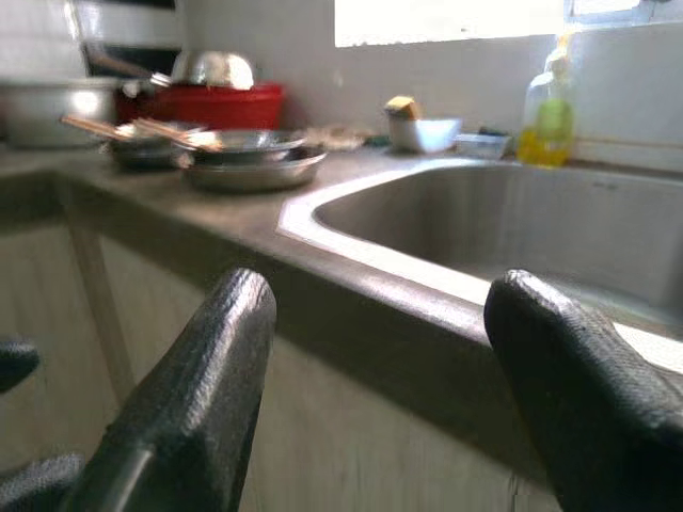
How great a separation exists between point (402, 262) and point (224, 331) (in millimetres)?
242

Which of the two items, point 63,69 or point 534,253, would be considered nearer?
point 534,253

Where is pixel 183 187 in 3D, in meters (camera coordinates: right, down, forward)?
(-0.190, -0.074, 0.518)

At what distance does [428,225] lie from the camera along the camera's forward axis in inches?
24.83

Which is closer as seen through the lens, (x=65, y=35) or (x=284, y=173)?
(x=284, y=173)

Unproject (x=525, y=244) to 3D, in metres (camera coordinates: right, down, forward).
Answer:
(0.282, -0.006, 0.664)

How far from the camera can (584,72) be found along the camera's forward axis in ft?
2.03

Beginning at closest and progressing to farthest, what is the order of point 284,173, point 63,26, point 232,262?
point 232,262 < point 284,173 < point 63,26

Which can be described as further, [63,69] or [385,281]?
[63,69]

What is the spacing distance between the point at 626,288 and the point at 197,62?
0.85m

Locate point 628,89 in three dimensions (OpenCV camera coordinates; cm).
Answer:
(38.9, -21.7, 59.0)

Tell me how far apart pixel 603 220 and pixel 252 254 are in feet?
1.65

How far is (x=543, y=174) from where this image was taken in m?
0.63

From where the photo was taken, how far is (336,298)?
0.28 metres

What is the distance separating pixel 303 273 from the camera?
30.0 cm

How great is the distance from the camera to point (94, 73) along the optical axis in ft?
3.62

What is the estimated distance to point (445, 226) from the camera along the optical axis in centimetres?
65.0

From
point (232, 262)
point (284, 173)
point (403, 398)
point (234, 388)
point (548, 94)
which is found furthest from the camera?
point (548, 94)

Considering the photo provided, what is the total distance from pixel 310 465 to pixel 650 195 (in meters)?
0.52

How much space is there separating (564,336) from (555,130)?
62.0 cm

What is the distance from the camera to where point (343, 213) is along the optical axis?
0.49 meters

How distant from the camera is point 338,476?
1.254 ft

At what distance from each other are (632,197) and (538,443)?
1.983 ft
